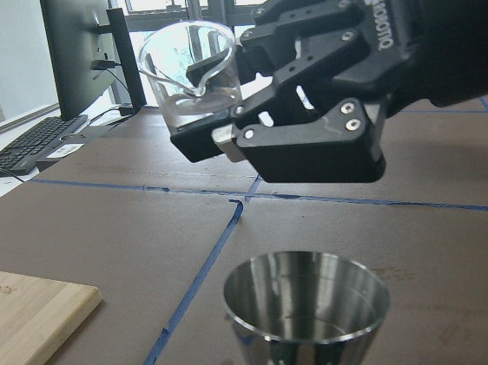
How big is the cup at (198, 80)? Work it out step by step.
Physical size ~ 4.6 cm
Edges: (174, 24), (213, 113)
Apparent size = sqrt((213 - 174)**2 + (113 - 24)**2) = 97 px
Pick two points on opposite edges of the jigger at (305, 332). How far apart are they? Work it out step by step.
Physical size ~ 5.4 cm
Edges: (235, 332), (374, 332)
Apparent size = 374 - 235 = 139 px
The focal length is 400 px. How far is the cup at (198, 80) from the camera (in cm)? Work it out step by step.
Depth = focal length * physical size / apparent size = 400 * 4.6 / 97 = 19.0 cm
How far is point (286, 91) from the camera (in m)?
0.180
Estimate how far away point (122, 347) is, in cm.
36.0
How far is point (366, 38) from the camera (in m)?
0.175
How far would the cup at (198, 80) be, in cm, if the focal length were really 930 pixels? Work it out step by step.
Depth = focal length * physical size / apparent size = 930 * 4.6 / 97 = 44.1 cm
